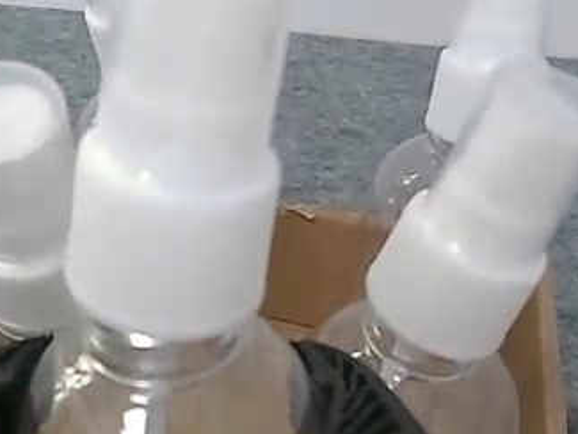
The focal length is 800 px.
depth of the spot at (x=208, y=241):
9 centimeters
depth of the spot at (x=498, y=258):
12 centimeters
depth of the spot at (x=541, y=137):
11 centimeters
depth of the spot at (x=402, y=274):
13 centimeters
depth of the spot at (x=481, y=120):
12 centimeters
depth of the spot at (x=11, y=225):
11 centimeters
